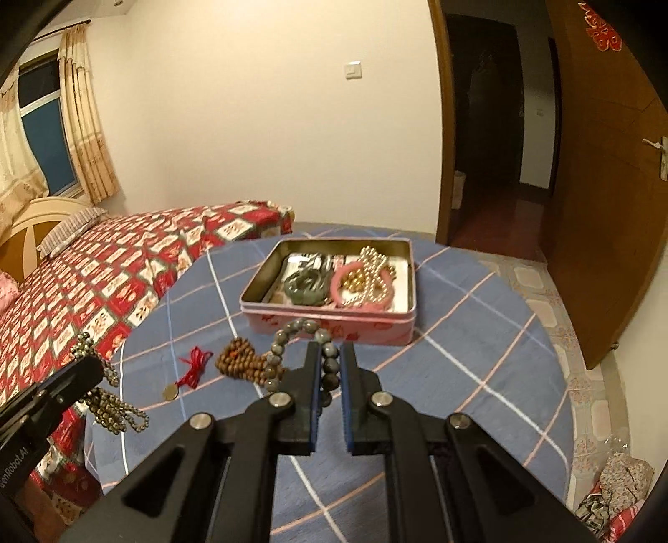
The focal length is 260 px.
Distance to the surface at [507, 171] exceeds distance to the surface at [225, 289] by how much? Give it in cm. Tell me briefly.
Around 173.2 cm, I think.
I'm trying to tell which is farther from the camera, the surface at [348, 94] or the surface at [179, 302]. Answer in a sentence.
The surface at [348, 94] is deeper.
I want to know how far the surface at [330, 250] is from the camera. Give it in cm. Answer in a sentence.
That's 38.9 cm.
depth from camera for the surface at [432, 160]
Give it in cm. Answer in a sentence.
It's roughly 114.3 cm from the lens.
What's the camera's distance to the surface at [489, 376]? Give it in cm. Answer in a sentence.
I'd estimate 20.6 cm.
